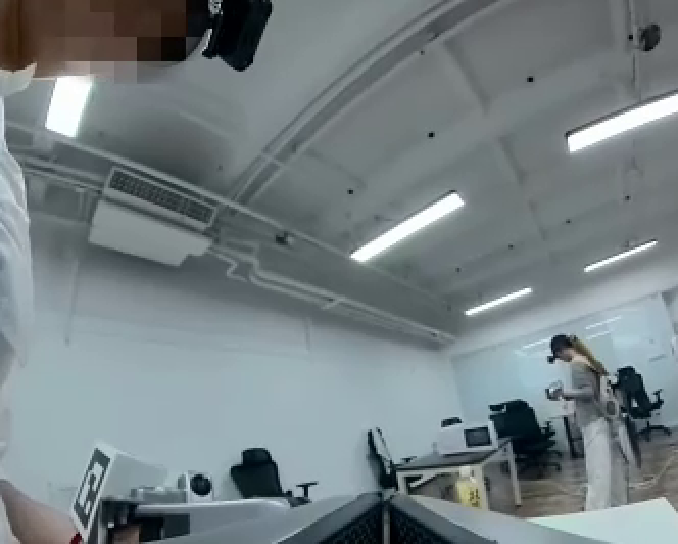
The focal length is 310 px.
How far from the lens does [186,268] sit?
3.140 metres

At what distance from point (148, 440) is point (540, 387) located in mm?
5947

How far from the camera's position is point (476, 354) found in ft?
19.085

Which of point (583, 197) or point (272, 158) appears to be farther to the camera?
point (583, 197)

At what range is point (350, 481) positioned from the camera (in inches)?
128.26

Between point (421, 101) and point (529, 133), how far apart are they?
4.230 feet

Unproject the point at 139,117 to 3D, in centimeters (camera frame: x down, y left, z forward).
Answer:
(-122.8, 152.5, 219.0)

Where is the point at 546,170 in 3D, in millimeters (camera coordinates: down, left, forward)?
(-1363, -2470, 3324)

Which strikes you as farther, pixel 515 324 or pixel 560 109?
pixel 515 324

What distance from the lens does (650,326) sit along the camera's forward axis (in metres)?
3.641

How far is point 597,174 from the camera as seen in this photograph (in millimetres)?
3282

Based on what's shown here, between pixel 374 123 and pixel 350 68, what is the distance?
2.419ft

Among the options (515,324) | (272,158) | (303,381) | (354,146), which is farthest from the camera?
(515,324)

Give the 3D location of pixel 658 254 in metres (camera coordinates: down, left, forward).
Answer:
(-0.658, -5.557, 3.861)

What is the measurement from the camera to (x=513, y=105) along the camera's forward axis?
8.256ft

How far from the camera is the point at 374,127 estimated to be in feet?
9.260

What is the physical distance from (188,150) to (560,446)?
660.0 centimetres

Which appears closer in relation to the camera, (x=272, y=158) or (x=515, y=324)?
(x=272, y=158)

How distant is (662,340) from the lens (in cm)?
339.9

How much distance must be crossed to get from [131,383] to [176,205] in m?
1.475

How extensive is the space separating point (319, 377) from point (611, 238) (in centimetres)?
560.8

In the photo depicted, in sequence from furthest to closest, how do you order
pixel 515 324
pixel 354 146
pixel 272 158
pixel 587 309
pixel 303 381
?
pixel 515 324, pixel 587 309, pixel 303 381, pixel 354 146, pixel 272 158

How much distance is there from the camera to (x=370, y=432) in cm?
381.2
